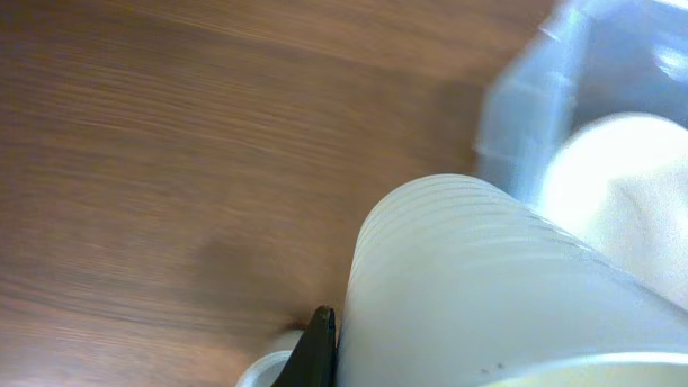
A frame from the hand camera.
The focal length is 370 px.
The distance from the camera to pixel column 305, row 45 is 342mm.
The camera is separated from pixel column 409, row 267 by 83mm.
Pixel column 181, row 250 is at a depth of 320mm.
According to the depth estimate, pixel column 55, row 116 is 317mm from the camera.
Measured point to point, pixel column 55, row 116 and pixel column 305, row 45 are 229mm apart.
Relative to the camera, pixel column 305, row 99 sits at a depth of 339mm.
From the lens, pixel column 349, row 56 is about 345mm away.
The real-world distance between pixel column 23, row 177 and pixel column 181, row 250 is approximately 148mm.
